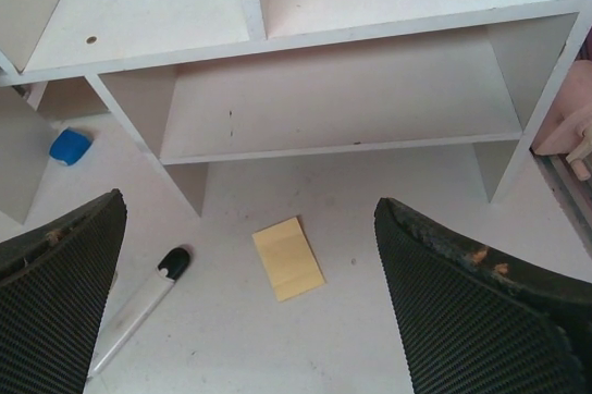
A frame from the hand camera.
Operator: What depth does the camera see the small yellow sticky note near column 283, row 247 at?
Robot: Roughly 45 cm from the viewpoint.
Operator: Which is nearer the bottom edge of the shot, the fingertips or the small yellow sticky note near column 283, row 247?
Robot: The small yellow sticky note near column 283, row 247 is closer to the bottom edge than the fingertips.
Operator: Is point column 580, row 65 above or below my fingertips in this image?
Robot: Point column 580, row 65 appears above the fingertips in the image.
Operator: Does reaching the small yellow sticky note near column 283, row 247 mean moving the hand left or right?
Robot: Looks like right.
